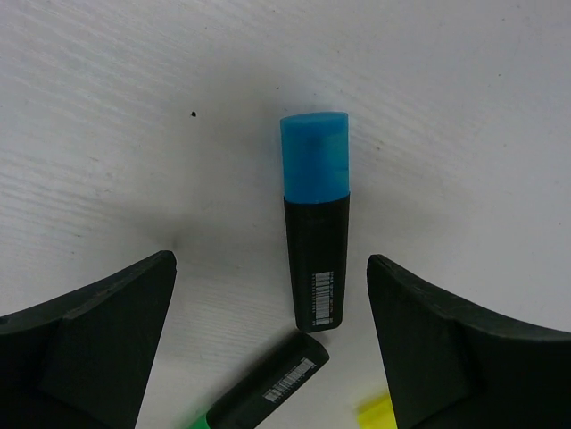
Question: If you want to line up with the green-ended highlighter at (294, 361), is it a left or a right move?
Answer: Right

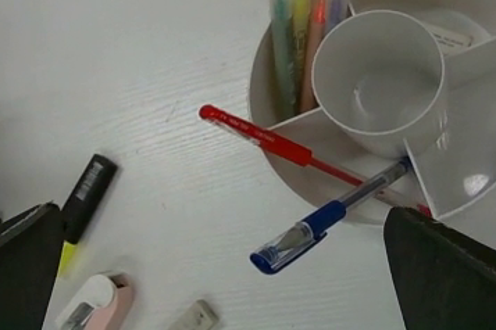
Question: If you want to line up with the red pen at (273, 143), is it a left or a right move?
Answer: Right

